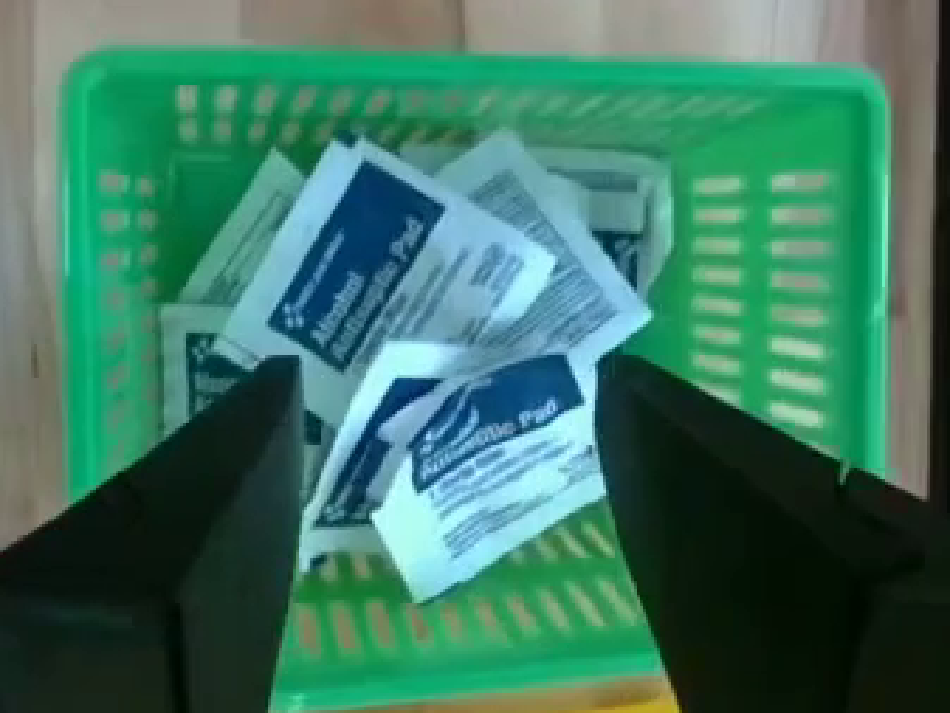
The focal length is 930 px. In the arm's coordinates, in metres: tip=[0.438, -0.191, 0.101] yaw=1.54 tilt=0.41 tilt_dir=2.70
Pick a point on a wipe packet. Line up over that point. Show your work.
Wipe packet: at (398, 263)
Where the gripper would land: (384, 359)
Gap right in the picture ≈ 0.003 m
Gap up in the picture ≈ 0.017 m
Picture right, in the arm's axes = (cos(yaw), sin(yaw)) = (cos(1.54), sin(1.54)) = (0.031, 1.000)
Picture up, in the arm's axes = (-sin(yaw), cos(yaw)) = (-1.000, 0.031)
Move = gap right × picture right + gap up × picture up = 0.003 × (0.031, 1.000) + 0.017 × (-1.000, 0.031) = (-0.017, 0.004) m
New position = tip + move = (0.438, -0.191) + (-0.017, 0.004) = (0.421, -0.187) m
Distance to move = √((-0.017)² + 0.004²) = 0.017 m
Lined up already (within 0.02 m)? 0.017 < 0.02, so yes
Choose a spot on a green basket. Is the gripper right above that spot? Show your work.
Green basket: at (768, 131)
Where the gripper would land: (384, 359)
Gap right in the picture ≈ 0.085 m
Gap up in the picture ≈ 0.046 m
Picture right, in the arm's axes = (cos(yaw), sin(yaw)) = (cos(1.54), sin(1.54)) = (0.031, 1.000)
Picture up, in the arm's axes = (-sin(yaw), cos(yaw)) = (-1.000, 0.031)
Move = gap right × picture right + gap up × picture up = 0.085 × (0.031, 1.000) + 0.046 × (-1.000, 0.031) = (-0.043, 0.086) m
New position = tip + move = (0.438, -0.191) + (-0.043, 0.086) = (0.395, -0.105) m
Distance to move = √((-0.043)² + 0.086²) = 0.096 m
Lined up (within 0.02 m)? 0.096 ≥ 0.02, so no
